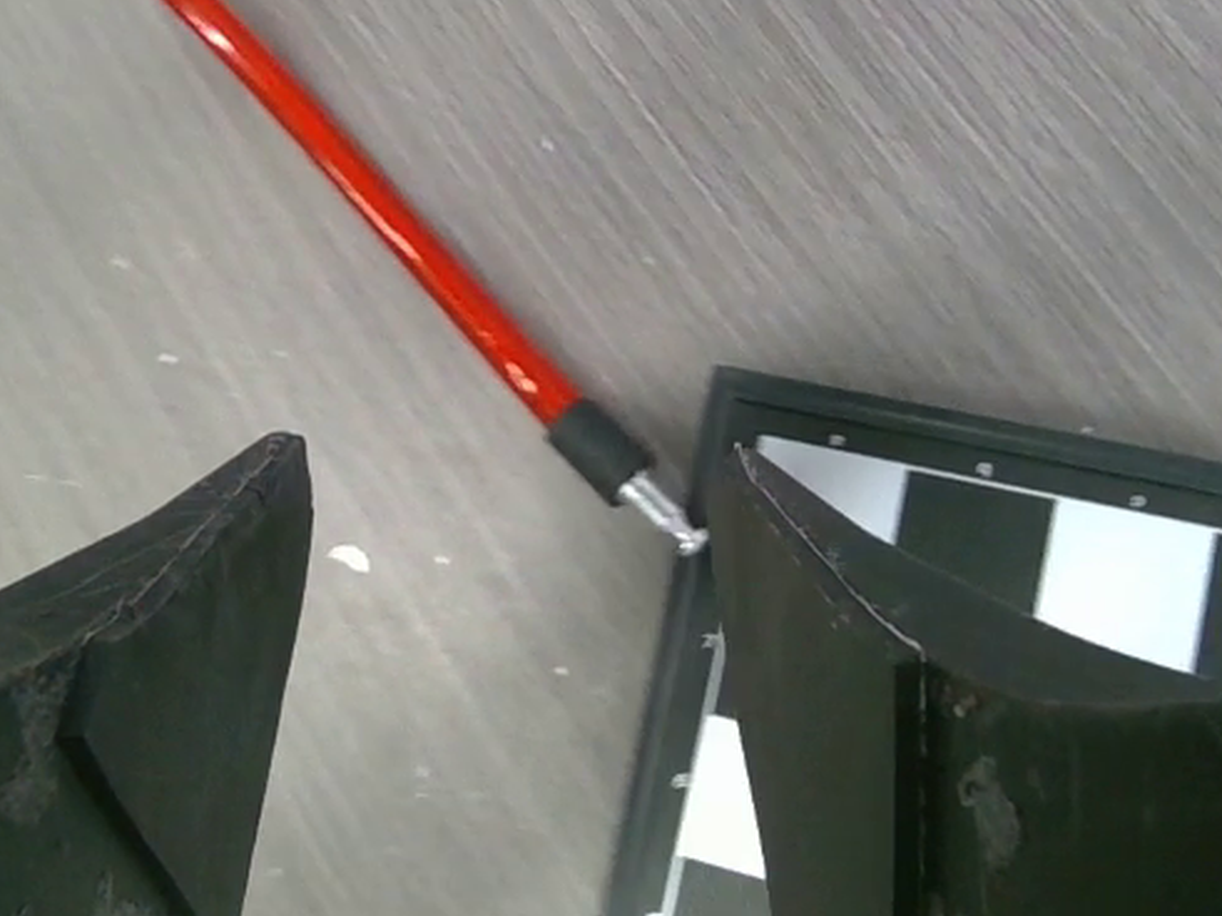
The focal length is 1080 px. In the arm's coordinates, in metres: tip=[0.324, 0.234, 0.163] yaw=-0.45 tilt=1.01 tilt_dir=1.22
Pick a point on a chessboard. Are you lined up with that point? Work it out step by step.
Chessboard: at (1111, 566)
Spot straight below the gripper: (596, 472)
Offset right in the picture ~ 0.124 m
Offset up in the picture ~ -0.021 m
Picture right, in the arm's axes = (cos(yaw), sin(yaw)) = (cos(-0.45), sin(-0.45)) = (0.900, -0.435)
Picture up, in the arm's axes = (-sin(yaw), cos(yaw)) = (0.435, 0.900)
Move = offset right * picture right + offset up * picture up = 0.124 * (0.900, -0.435) + (-0.021) * (0.435, 0.900) = (0.102, -0.073) m
Goal = tip + move = (0.324, 0.234) + (0.102, -0.073) = (0.426, 0.161) m
Length of the move = sqrt(0.102**2 + (-0.073)**2) = 0.125 m
Lined up (within 0.02 m)? 0.125 >= 0.02, so no
